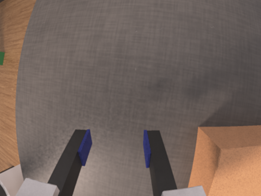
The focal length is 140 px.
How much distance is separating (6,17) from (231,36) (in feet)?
9.273

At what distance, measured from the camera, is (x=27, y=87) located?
0.197 m

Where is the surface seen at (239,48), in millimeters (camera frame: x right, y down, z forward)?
(133, -61, 132)

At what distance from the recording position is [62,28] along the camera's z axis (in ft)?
0.582

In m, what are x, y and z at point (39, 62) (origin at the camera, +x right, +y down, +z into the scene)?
(-0.143, -0.056, 0.188)

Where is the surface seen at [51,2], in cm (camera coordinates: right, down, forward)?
(-13.8, -16.5, 18.2)

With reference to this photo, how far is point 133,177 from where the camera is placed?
0.166 metres

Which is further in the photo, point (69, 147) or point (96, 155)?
point (96, 155)

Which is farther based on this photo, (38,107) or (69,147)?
(38,107)

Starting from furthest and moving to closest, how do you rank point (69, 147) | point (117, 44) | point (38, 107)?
point (38, 107)
point (117, 44)
point (69, 147)

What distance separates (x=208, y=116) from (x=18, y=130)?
31.3 centimetres

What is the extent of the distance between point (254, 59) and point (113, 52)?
18.0 cm

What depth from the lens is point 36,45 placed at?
0.622 feet

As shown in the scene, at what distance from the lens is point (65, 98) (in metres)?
0.180

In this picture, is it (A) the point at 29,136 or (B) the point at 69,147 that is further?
(A) the point at 29,136

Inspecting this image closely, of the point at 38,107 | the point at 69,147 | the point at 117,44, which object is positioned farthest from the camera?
the point at 38,107

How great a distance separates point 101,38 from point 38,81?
120 millimetres

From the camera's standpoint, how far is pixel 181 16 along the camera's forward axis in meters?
0.145

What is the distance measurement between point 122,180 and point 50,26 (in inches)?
9.90

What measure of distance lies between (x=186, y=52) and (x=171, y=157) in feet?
0.405

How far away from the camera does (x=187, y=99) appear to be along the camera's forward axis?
149 millimetres

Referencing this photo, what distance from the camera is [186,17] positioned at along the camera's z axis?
0.470 feet

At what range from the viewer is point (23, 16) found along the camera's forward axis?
1331 millimetres
